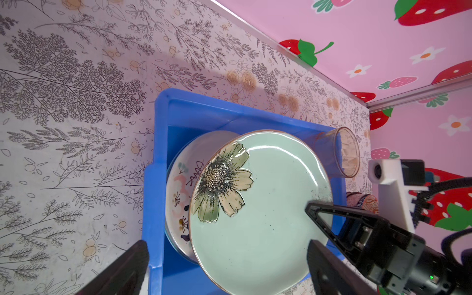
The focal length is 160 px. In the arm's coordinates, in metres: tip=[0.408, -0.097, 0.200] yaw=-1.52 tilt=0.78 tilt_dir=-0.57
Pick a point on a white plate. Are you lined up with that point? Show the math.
White plate: pixel (190, 160)
Spot straight below the gripper: (172, 210)
Offset right in the picture ≈ 0.024 m
Offset up in the picture ≈ 0.065 m
Picture right, in the arm's axes = (cos(yaw), sin(yaw)) = (cos(-1.52), sin(-1.52)) = (0.051, -0.999)
Picture up, in the arm's axes = (-sin(yaw), cos(yaw)) = (0.999, 0.051)
Move = offset right × picture right + offset up × picture up = 0.024 × (0.051, -0.999) + 0.065 × (0.999, 0.051) = (0.066, -0.021) m
Target = tip + move = (0.408, -0.097) + (0.066, -0.021) = (0.474, -0.118) m
Distance to move = √(0.066² + (-0.021)²) = 0.069 m
Lined up (within 0.02 m)? 0.069 ≥ 0.02, so no
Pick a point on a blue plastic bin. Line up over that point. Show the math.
Blue plastic bin: pixel (190, 114)
Spot straight below the gripper: (172, 210)
Offset right in the picture ≈ 0.013 m
Offset up in the picture ≈ 0.119 m
Picture right, in the arm's axes = (cos(yaw), sin(yaw)) = (cos(-1.52), sin(-1.52)) = (0.051, -0.999)
Picture up, in the arm's axes = (-sin(yaw), cos(yaw)) = (0.999, 0.051)
Move = offset right × picture right + offset up × picture up = 0.013 × (0.051, -0.999) + 0.119 × (0.999, 0.051) = (0.120, -0.007) m
Target = tip + move = (0.408, -0.097) + (0.120, -0.007) = (0.528, -0.104) m
Distance to move = √(0.120² + (-0.007)²) = 0.120 m
Lined up to begin with (within 0.02 m)? 0.120 ≥ 0.02, so no
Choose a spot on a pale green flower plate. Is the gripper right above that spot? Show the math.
Pale green flower plate: pixel (253, 229)
Spot straight below the gripper: (172, 210)
Offset right in the picture ≈ 0.100 m
Offset up in the picture ≈ -0.026 m
Picture right, in the arm's axes = (cos(yaw), sin(yaw)) = (cos(-1.52), sin(-1.52)) = (0.051, -0.999)
Picture up, in the arm's axes = (-sin(yaw), cos(yaw)) = (0.999, 0.051)
Move = offset right × picture right + offset up × picture up = 0.100 × (0.051, -0.999) + (-0.026) × (0.999, 0.051) = (-0.021, -0.101) m
Target = tip + move = (0.408, -0.097) + (-0.021, -0.101) = (0.387, -0.198) m
Distance to move = √((-0.021)² + (-0.101)²) = 0.103 m
Lined up (within 0.02 m)? 0.103 ≥ 0.02, so no
